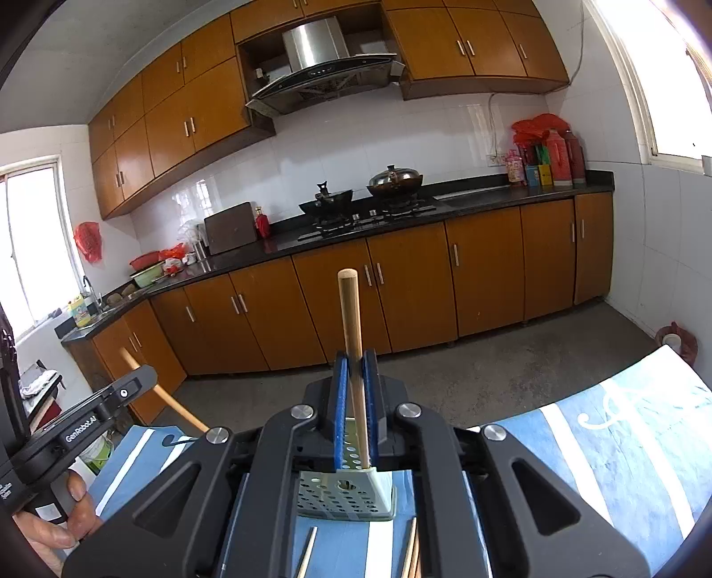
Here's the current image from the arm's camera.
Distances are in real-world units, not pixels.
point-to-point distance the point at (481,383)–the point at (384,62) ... 1.66 m
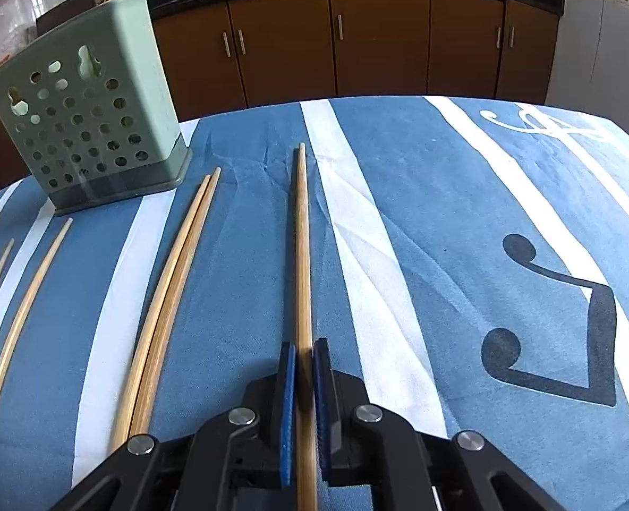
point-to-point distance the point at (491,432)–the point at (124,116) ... 0.26 m
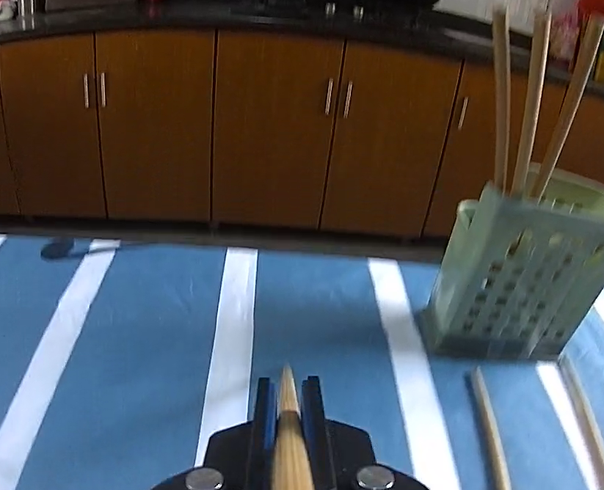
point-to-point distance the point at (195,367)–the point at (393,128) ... 1.24 m
